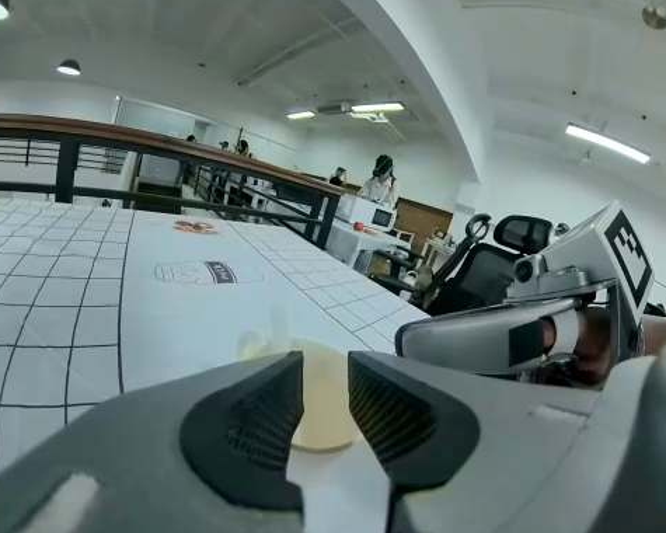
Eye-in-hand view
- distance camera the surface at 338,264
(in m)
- The camera is 0.64 meters from the surface at 338,264.
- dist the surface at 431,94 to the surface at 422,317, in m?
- It's about 2.00 meters.
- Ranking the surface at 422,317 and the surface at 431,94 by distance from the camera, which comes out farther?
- The surface at 431,94 is the more distant one.
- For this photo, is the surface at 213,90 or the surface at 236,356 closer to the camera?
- The surface at 236,356, by the look of it.
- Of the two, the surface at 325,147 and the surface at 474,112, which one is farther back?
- The surface at 325,147.
